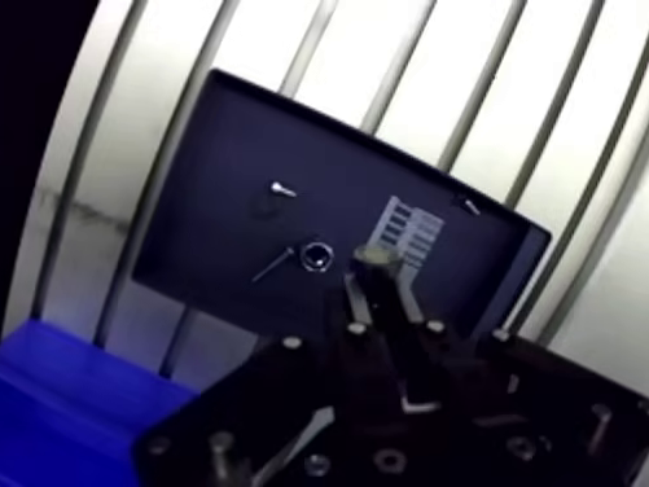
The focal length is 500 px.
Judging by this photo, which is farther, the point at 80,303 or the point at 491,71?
the point at 80,303

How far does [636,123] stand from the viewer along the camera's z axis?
0.281 metres

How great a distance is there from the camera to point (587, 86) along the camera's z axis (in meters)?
0.272

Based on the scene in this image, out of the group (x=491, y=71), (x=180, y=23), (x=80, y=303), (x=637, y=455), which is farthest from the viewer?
(x=80, y=303)

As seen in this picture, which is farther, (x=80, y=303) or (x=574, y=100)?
(x=80, y=303)

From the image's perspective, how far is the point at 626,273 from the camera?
0.298 meters

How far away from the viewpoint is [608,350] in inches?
12.35

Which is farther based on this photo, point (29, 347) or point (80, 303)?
point (80, 303)

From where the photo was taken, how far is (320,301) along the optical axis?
0.295 m

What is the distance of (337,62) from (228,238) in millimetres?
117

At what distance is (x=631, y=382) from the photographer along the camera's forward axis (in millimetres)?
324

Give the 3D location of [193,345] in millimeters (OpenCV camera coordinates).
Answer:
(-83, 65, 307)

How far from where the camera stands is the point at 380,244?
0.942ft

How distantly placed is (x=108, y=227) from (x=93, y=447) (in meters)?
0.181

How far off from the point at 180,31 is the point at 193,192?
3.66 inches

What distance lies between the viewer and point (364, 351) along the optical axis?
0.128 m

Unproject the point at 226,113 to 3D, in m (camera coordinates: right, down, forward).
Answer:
(-0.053, -0.072, 0.263)

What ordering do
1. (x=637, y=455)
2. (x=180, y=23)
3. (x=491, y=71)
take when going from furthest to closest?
(x=491, y=71) → (x=180, y=23) → (x=637, y=455)

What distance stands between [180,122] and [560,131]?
0.754 feet

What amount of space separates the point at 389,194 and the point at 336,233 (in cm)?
3.7

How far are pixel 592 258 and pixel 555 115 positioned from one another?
0.323 feet

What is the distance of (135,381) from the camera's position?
29.3 centimetres

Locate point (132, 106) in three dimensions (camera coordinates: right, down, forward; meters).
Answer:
(-0.109, -0.079, 0.263)
